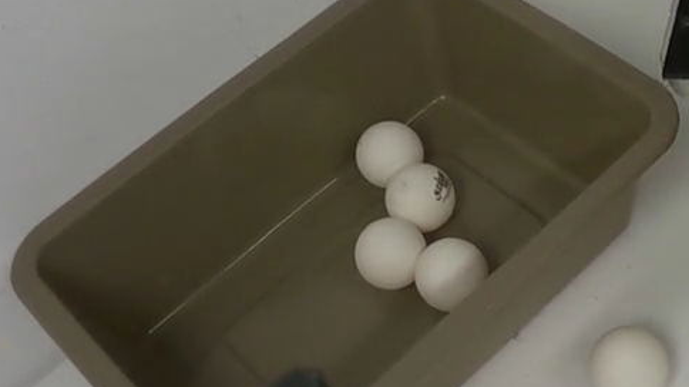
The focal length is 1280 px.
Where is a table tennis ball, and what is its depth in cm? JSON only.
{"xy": [387, 246], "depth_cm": 69.4}
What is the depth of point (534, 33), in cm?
70.8
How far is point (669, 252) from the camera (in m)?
0.706
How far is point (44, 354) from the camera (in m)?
0.726
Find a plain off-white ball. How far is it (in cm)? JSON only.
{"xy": [628, 364], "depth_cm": 62.6}
